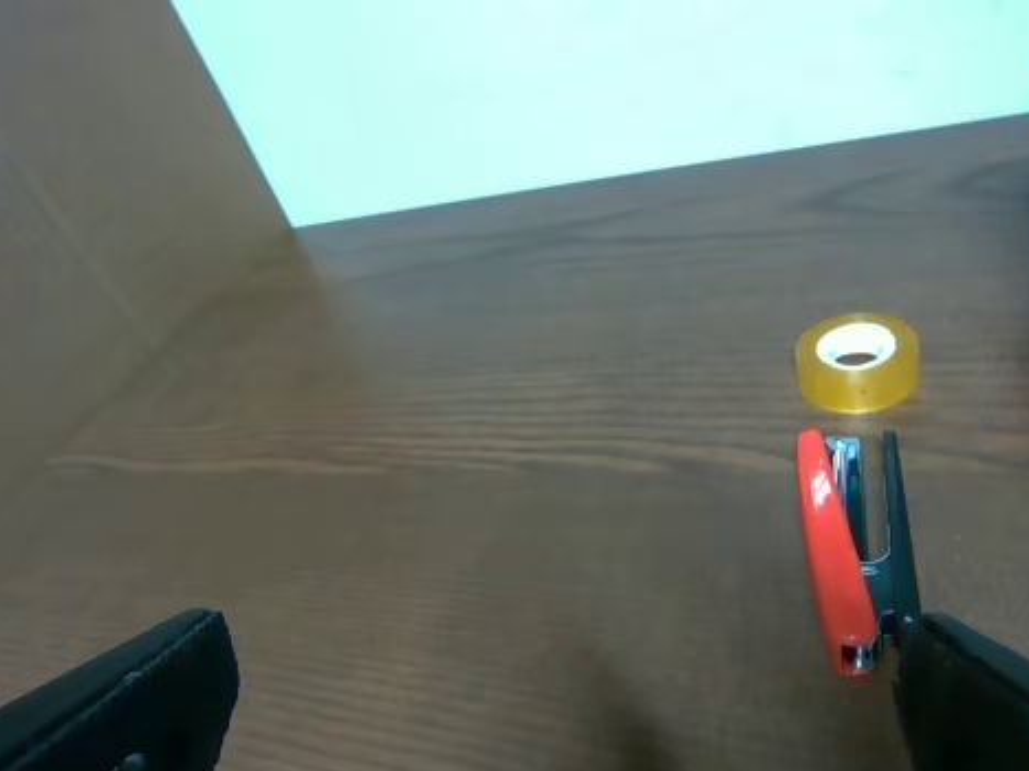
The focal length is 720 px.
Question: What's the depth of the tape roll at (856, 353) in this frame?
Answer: Roughly 13.5 in

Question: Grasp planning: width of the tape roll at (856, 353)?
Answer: Roughly 2.1 in

